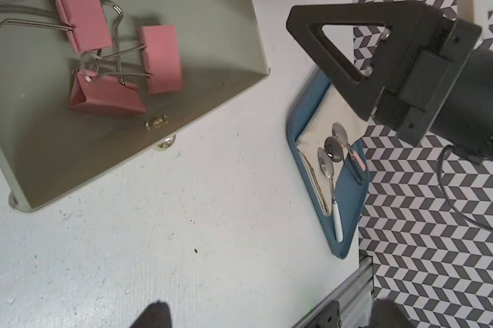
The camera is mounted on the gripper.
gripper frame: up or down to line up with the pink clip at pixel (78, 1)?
Up
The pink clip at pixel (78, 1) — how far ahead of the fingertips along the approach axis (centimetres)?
18.2 cm
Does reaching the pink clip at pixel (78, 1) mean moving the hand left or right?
Left
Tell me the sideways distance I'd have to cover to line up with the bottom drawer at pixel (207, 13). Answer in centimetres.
4.0 cm to the left
